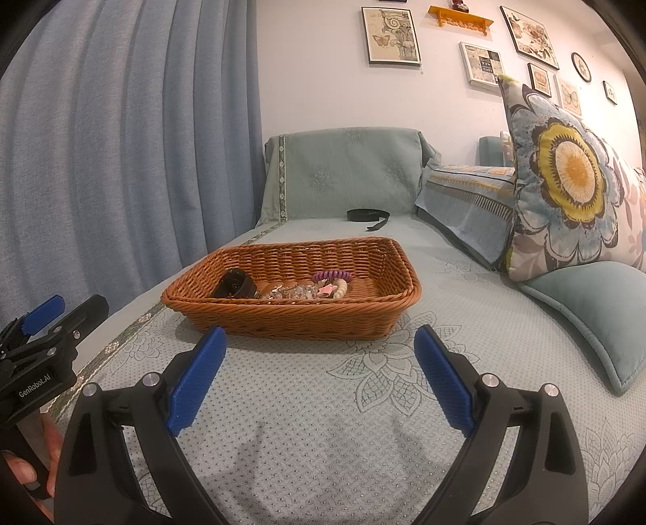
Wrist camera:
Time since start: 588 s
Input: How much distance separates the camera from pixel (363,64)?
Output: 1.055 meters
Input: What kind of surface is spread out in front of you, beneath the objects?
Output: A pale, patterned fabric cover
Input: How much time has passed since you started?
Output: 588 seconds have passed since the start.
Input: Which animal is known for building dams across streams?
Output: The beaver
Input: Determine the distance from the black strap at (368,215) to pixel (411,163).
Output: 0.364 meters
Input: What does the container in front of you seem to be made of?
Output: Woven wicker
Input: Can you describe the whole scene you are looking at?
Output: A brown basket holding a few small items sits on a light, patterned cover, with a black strap behind it and cushions to the right. A blue-grey curtain hangs on the left, and framed pictures decorate the pale wall at the back. Gripper jaws with blue pads reach in from the bottom of the view.
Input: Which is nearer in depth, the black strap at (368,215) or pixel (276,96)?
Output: the black strap at (368,215)
